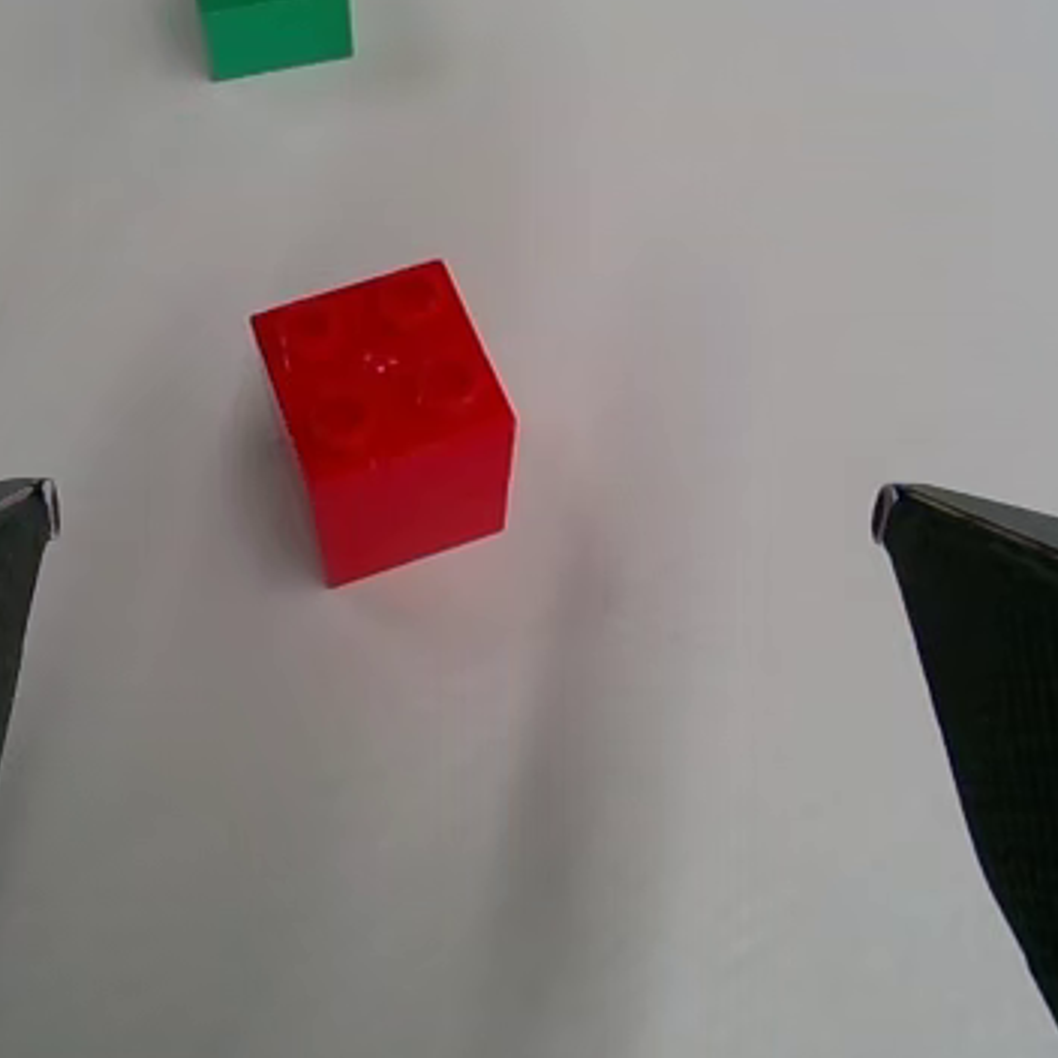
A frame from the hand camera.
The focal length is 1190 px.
Prompt: How wide must the gripper open to fit around the red cube at x=401, y=425?
Response: 3.0cm.

Prompt: What is the true length of the red cube at x=401, y=425, not its size in pixels?
Response: 4.5cm.

Prompt: Estimate the camera's range to the red cube at x=401, y=425.
Response: 16.5cm.

